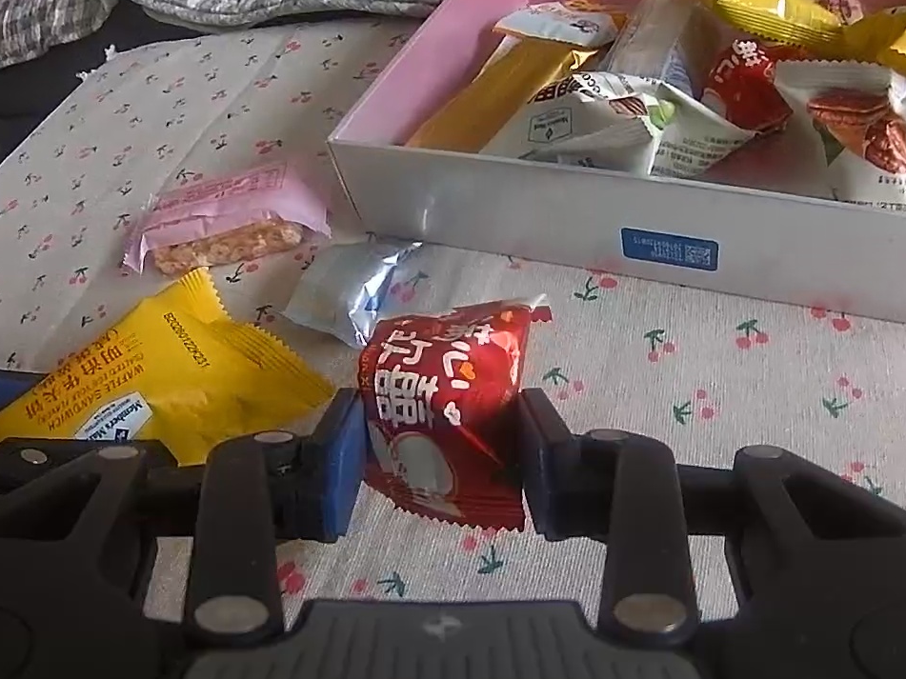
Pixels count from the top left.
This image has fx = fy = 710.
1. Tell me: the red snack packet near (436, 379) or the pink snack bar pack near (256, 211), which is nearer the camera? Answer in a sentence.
Of the red snack packet near (436, 379) and the pink snack bar pack near (256, 211), the one in front from the camera's view is the red snack packet.
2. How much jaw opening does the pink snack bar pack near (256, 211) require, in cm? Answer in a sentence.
The span of the pink snack bar pack near (256, 211) from edge to edge is 3.7 cm.
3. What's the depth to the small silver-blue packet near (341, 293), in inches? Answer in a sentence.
The distance between the lens and the small silver-blue packet near (341, 293) is 9.9 in.
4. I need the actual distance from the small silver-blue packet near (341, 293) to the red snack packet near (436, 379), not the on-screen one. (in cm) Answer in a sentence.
distance from the small silver-blue packet near (341, 293) to the red snack packet near (436, 379) is roughly 12.3 cm
